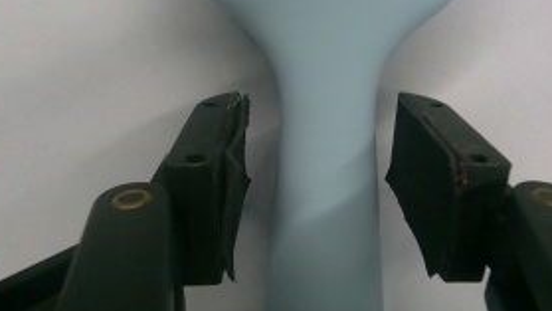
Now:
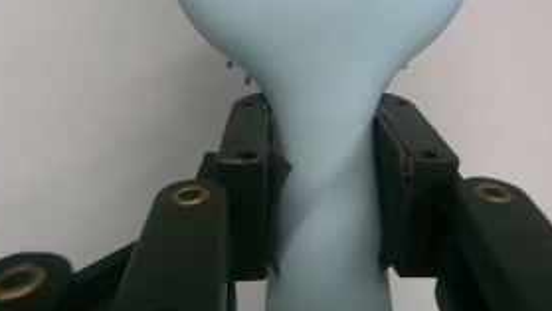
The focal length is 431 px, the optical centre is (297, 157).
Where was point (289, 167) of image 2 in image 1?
moved
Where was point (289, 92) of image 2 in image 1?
moved
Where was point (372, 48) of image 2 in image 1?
moved
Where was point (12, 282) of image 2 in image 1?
on the gripper
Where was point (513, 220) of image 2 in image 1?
on the gripper
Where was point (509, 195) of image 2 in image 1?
on the gripper
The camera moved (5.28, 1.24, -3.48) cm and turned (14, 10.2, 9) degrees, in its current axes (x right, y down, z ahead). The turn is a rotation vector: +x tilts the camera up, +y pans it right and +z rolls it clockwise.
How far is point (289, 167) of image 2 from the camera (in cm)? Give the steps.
Same point in image 1: it moved, so can't triangulate
Depth ≈ 9.0 cm
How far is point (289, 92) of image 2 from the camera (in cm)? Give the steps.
Same point in image 1: it moved, so can't triangulate
Depth ≈ 8.8 cm
